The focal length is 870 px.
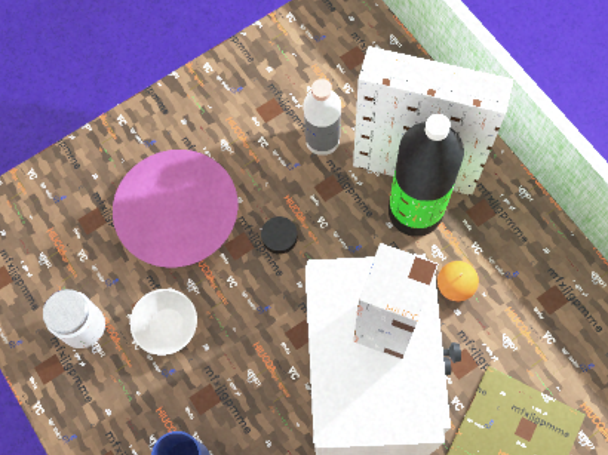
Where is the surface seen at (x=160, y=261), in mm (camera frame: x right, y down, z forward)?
(-227, 54, 1367)

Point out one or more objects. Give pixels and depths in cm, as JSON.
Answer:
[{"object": "box", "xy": [392, 300], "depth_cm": 91.7}, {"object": "jar", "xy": [73, 319], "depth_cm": 125.0}, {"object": "plate", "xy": [175, 208], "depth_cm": 140.9}, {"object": "bottle", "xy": [424, 175], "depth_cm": 116.3}]

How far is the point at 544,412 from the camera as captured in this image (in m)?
1.28

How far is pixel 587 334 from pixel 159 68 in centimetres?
160.0

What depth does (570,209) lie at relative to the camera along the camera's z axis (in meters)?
1.38

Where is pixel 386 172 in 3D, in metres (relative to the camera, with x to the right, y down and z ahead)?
(0.134, -0.090, 1.415)

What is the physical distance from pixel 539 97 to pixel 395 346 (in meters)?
0.47

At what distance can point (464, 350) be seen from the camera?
52.05 inches

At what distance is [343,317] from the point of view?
3.696 ft

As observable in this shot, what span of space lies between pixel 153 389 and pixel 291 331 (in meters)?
0.23

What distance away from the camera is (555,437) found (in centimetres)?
126.5

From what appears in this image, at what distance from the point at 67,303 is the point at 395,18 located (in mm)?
745

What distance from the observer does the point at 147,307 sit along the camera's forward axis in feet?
4.40

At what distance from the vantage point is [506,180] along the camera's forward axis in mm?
1414

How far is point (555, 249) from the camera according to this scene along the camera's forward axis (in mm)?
1372
